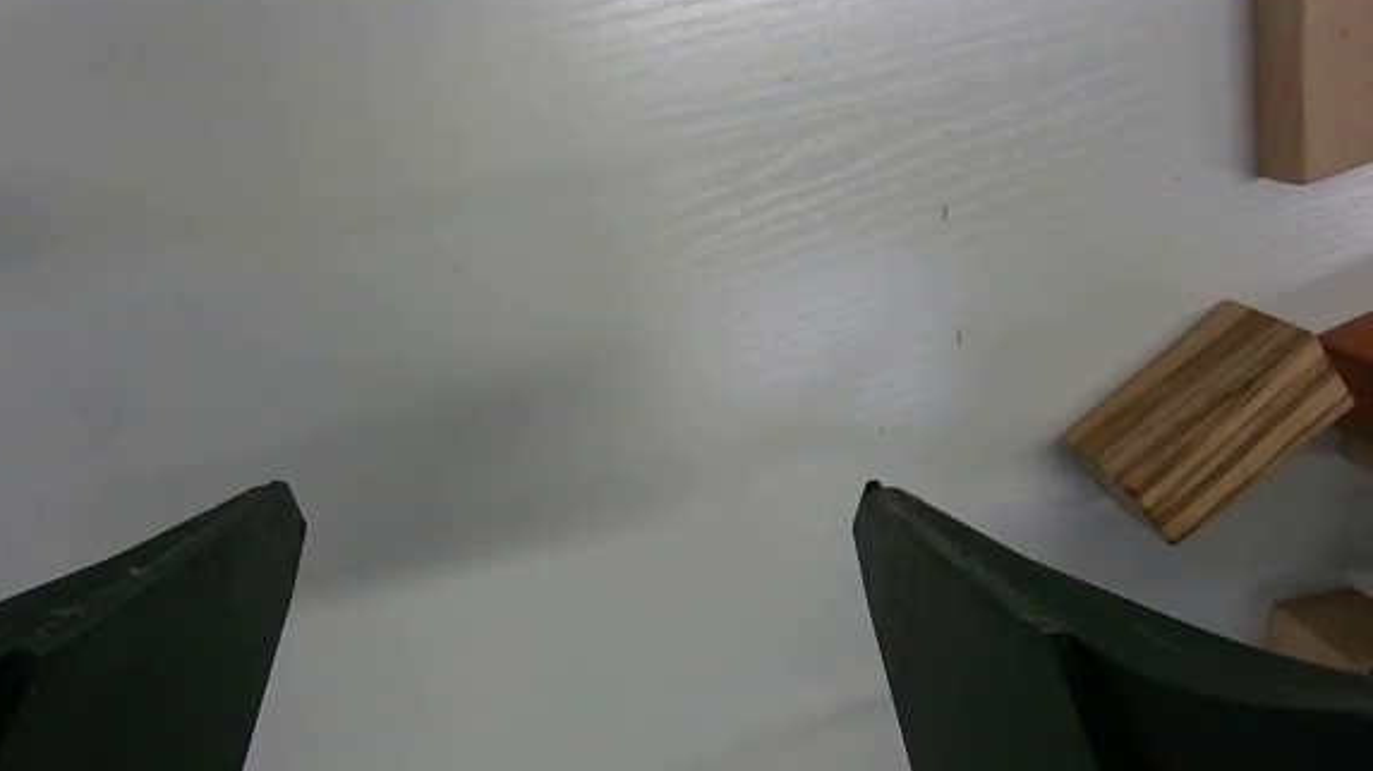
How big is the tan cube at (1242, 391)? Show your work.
Real span ≈ 6.2 cm
Opposite edges: (1117, 495), (1313, 333)
Span in pixels = √((1313 − 1117)² + (495 − 333)²) = 254 px
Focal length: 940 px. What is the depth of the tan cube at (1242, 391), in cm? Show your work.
Depth = focal length × real span / span in pixels = 940 × 6.2 / 254 = 22.9 cm
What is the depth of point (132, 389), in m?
0.23
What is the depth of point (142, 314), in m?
0.22
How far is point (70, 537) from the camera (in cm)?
23.9
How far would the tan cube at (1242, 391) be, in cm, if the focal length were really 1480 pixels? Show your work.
Depth = focal length × real span / span in pixels = 1480 × 6.2 / 254 = 36.1 cm
